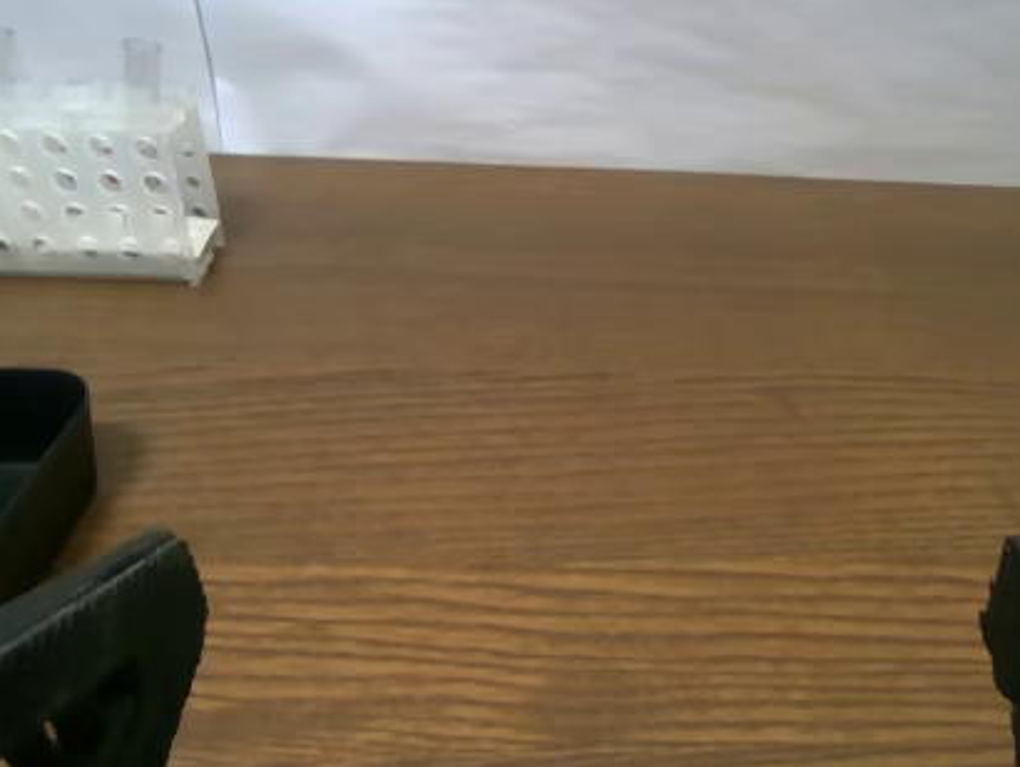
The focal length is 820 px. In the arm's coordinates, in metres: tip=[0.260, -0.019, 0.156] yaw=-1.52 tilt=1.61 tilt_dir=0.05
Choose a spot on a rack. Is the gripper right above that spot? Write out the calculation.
Rack: at (11, 188)
Where the gripper would land: below the picture
Offset right in the picture ≈ -0.309 m
Offset up in the picture ≈ 0.298 m
Picture right, in the arm's axes = (cos(yaw), sin(yaw)) = (cos(-1.52), sin(-1.52)) = (0.051, -0.999)
Picture up, in the arm's axes = (-sin(yaw), cos(yaw)) = (0.999, 0.051)
Move = offset right · picture right + offset up · picture up = -0.309 · (0.051, -0.999) + 0.298 · (0.999, 0.051) = (0.282, 0.324) m
Target = tip + move = (0.260, -0.019) + (0.282, 0.324) = (0.542, 0.305) m
Length of the move = √(0.282² + 0.324²) = 0.430 m
Lined up (within 0.02 m)? 0.430 ≥ 0.02, so no
